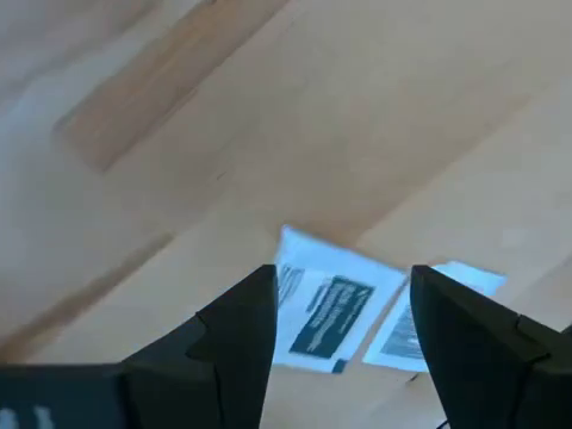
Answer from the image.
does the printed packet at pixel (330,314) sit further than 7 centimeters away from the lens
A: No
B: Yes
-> B
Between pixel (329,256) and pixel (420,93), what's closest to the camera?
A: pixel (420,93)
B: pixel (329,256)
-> A
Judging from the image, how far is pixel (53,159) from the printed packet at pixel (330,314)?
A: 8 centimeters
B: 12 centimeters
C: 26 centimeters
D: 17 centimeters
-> B
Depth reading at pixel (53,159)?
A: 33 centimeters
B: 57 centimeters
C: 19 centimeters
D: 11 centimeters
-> D
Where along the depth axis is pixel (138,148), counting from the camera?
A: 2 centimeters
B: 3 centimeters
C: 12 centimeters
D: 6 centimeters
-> C
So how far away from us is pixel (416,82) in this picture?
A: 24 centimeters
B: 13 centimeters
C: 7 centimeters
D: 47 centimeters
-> B
